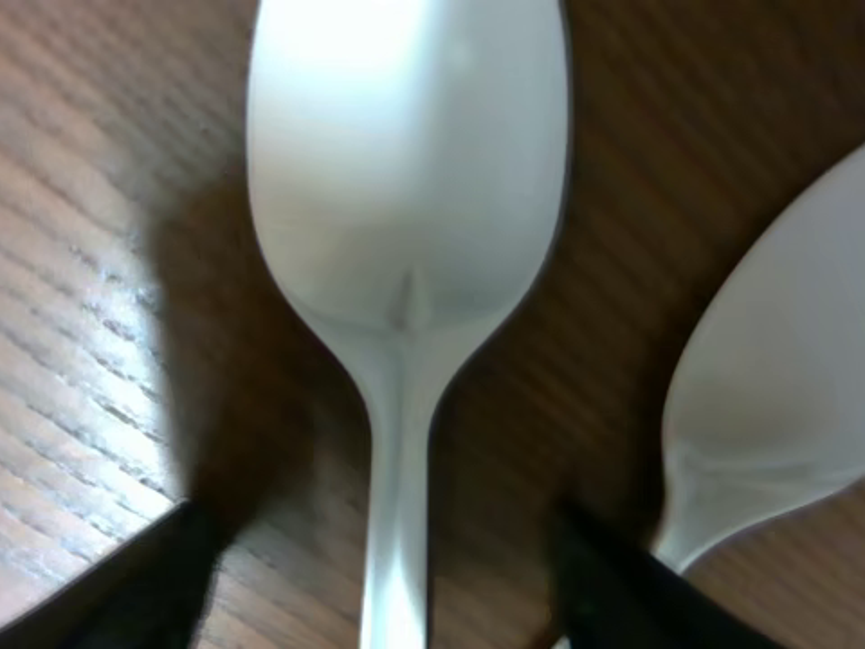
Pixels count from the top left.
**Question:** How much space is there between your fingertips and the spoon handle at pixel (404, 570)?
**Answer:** The straight-line distance between the gripper tips and the spoon handle at pixel (404, 570) is 0.3 in.

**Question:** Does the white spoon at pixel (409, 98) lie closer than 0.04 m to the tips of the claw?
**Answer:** no

